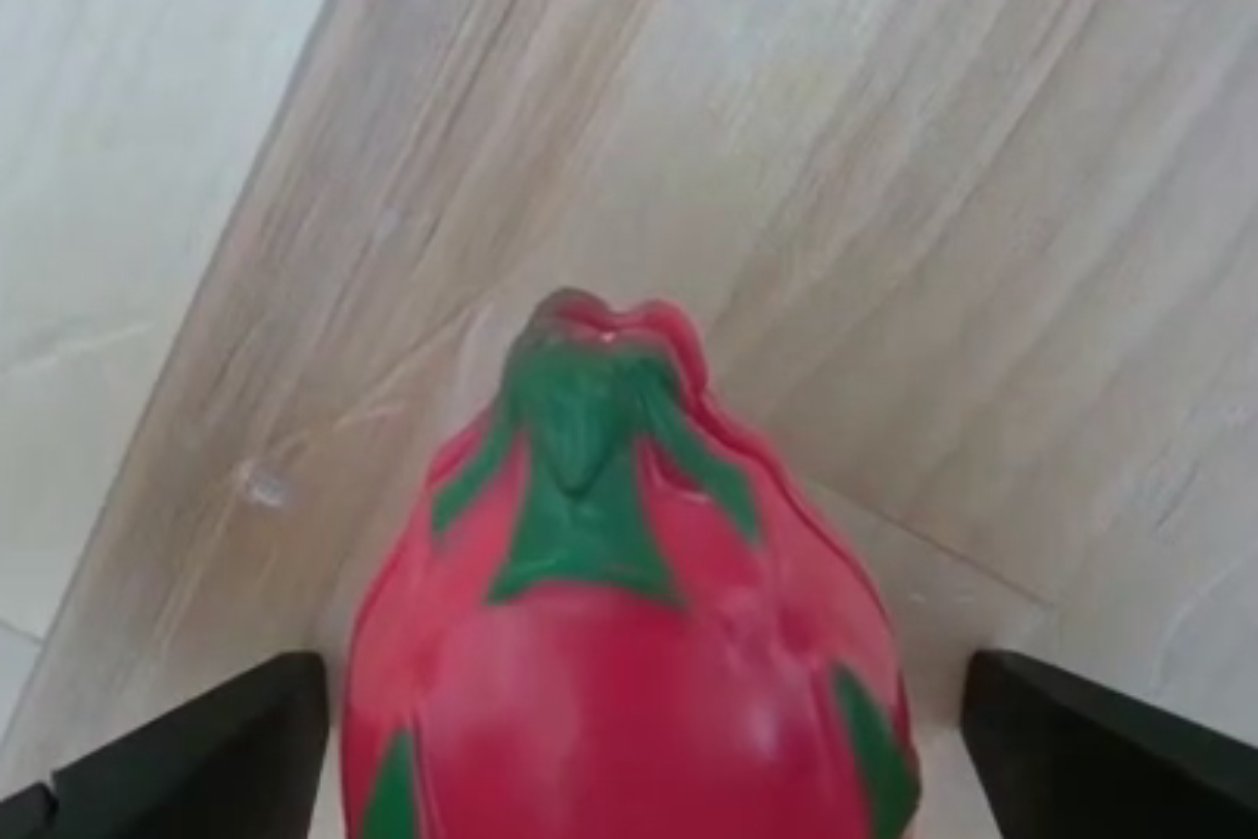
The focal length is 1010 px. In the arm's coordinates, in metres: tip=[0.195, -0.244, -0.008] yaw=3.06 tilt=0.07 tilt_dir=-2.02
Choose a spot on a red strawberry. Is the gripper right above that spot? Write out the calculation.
Red strawberry: pixel (622, 734)
Going straight down, the gripper lands at: (657, 704)
Gap right in the picture: about -0.008 m
Gap up in the picture: about 0.018 m, ignoring height (the point only appears below the landing spot because of the viewpoint)
Picture right, in the arm's axes = (cos(yaw), sin(yaw)) = (cos(3.06), sin(3.06)) = (-0.997, 0.082)
Picture up, in the arm's axes = (-sin(yaw), cos(yaw)) = (-0.082, -0.997)
Move = gap right * picture right + gap up * picture up = -0.008 * (-0.997, 0.082) + 0.018 * (-0.082, -0.997) = (0.007, -0.019) m
Goal = tip + move = (0.195, -0.244) + (0.007, -0.019) = (0.202, -0.263) m
Length of the move = sqrt(0.007^2 + (-0.019)^2) = 0.02025 m
Lined up (within 0.02 m)? 0.02025 >= 0.02, so no
